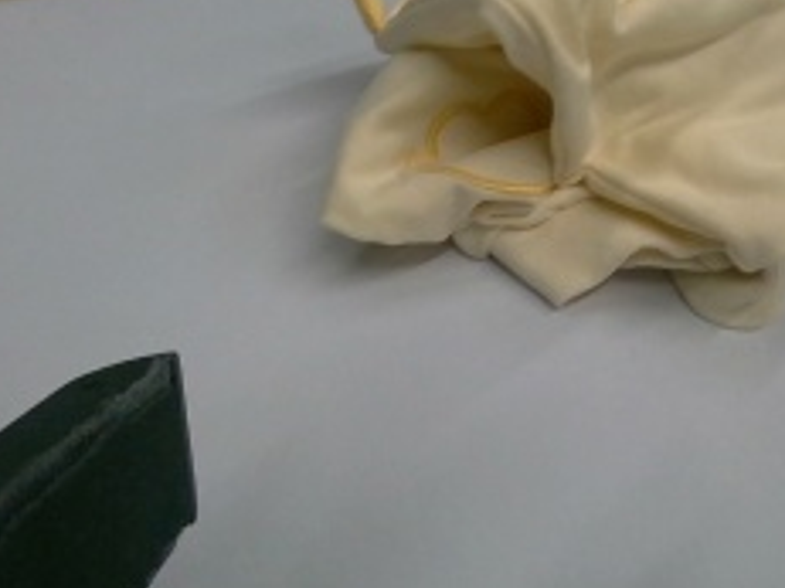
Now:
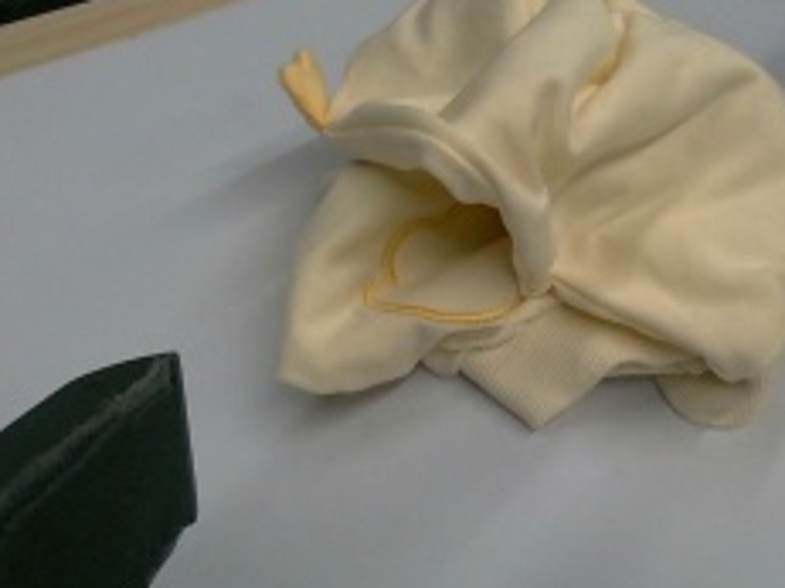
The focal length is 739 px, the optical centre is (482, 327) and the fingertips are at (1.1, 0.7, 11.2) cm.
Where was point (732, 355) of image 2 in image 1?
[752, 238]
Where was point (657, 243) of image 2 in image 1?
[687, 144]
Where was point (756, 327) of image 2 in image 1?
[776, 216]
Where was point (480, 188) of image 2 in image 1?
[530, 47]
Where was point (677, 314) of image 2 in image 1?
[702, 201]
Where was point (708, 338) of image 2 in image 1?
[729, 221]
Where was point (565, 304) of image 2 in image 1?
[596, 195]
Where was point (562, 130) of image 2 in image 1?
[608, 11]
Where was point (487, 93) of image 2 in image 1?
out of view
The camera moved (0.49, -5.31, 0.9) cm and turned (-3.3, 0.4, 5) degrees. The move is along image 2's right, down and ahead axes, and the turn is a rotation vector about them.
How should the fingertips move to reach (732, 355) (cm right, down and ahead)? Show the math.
In image 1: (752, 238)
Lens distortion: small
Without the rotation = (752, 238) rotated by (3.3, -0.4, -5) degrees = (738, 172)
Shift in y = 172 - 355 = -183 px
Pixels from centre = 172 - 327 = -155 px
Depth = (focal length × move down - pixels from centre × move ahead) / shift = (739 × (-5.31) - (-155) × 0.9) / (-183) = (-3924.09 - (-139.5)) / (-183) = -3784.59 / (-183) = 20.7 cm
Right of the camera = (x - centre x) × depth / focal length = (732 - 482) × 20.7 / 739 = 7.0 cm
Down from the camera = (y - centre y) × depth / focal length = (355 - 327) × 20.7 / 739 = 0.8 cm
From the fingertips = (right, down, depth) - fingertips = (7.0, 0.8, 20.7) - (1.1, 0.7, 11.2) = (5.9, 0.1, 9.5) cm
Would the fingertips close on that exact spot? no
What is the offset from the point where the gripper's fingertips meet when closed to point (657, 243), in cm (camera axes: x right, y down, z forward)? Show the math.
In image 1: (687, 144)
Lens distortion: small
Without the rotation = (687, 144) rotated by (3.3, -0.4, -5) degrees = (666, 81)
Shift in y = 81 - 243 = -162 px
Pixels from centre = 81 - 327 = -246 px
Depth = (focal length × move down - pixels from centre × move ahead) / shift = (739 × (-5.31) - (-246) × 0.9) / (-162) = (-3924.09 - (-221.4)) / (-162) = -3702.69 / (-162) = 22.9 cm
Right of the camera = (x - centre x) × depth / focal length = (657 - 482) × 22.9 / 739 = 5.4 cm
Down from the camera = (y - centre y) × depth / focal length = (243 - 327) × 22.9 / 739 = -2.6 cm
From the fingertips = (right, down, depth) - fingertips = (5.4, -2.6, 22.9) - (1.1, 0.7, 11.2) = (4.3, -3.3, 11.7) cm
Would the fingertips close on that exact spot? no
